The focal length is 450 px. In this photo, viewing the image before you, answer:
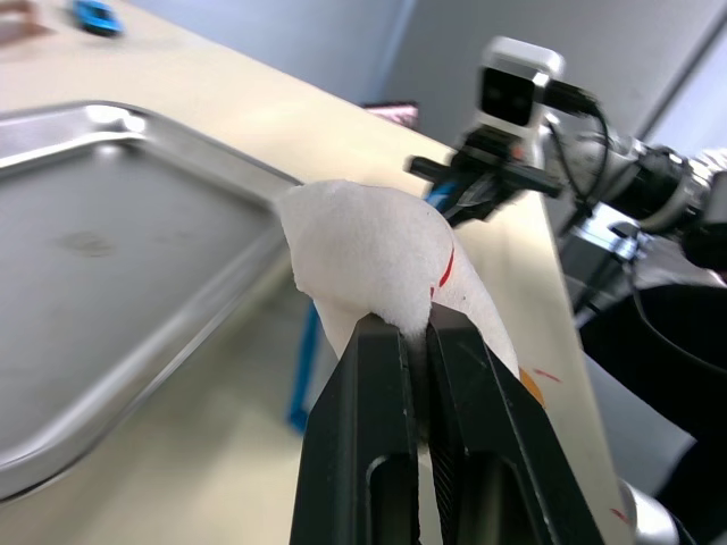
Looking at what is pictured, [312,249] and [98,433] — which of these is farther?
[98,433]

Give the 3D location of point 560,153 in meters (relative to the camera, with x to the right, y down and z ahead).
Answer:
(0.163, -0.097, 0.365)

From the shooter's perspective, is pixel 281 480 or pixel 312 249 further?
pixel 281 480

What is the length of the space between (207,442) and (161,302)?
89 mm

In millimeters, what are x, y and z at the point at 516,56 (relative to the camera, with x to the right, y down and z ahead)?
(94, -132, 270)

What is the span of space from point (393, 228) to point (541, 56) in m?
0.236

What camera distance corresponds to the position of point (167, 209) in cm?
32.2

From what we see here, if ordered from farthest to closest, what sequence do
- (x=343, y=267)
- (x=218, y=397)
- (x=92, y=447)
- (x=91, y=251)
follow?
(x=91, y=251) → (x=218, y=397) → (x=92, y=447) → (x=343, y=267)

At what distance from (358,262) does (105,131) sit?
0.376 m

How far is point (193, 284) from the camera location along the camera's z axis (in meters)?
0.261

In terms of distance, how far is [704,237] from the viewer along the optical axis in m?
0.370

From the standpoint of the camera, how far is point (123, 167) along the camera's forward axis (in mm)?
350

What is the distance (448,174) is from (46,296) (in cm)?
25.0

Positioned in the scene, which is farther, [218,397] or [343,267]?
[218,397]

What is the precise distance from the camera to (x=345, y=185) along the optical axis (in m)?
0.105

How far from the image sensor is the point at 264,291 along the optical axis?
0.911 ft

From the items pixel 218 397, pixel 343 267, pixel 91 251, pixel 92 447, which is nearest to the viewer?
pixel 343 267

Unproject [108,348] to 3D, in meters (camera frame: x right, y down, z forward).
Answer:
(-0.118, 0.035, 0.206)

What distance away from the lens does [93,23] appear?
58.4 cm

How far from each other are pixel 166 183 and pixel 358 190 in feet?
0.967

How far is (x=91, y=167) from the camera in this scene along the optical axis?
33.5cm

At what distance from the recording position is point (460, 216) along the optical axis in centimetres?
29.5

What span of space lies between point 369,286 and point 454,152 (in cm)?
25.7
